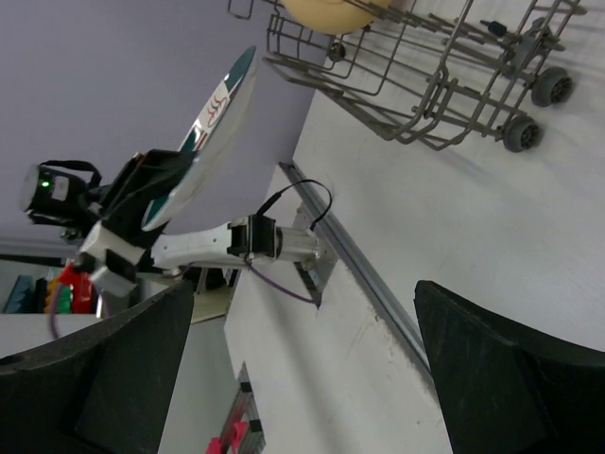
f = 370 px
1. Measured from the gripper fingertips, where does the small wheel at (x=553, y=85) sit? Use inches and the camera axes x forward, y left, z up, and give x, y, z.
(7.1, -8.8, 6.0)
